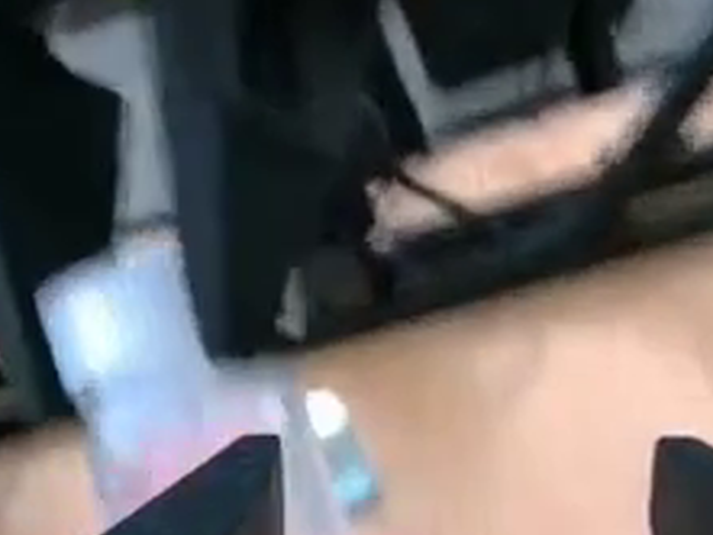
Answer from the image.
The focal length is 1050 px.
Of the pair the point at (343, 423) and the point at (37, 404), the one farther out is the point at (343, 423).
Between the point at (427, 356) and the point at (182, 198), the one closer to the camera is the point at (182, 198).
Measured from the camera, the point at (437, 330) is 60.1 cm away.
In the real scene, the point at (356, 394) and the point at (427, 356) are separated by 4.5 cm, point to point.
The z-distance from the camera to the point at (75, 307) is 14.8 cm.
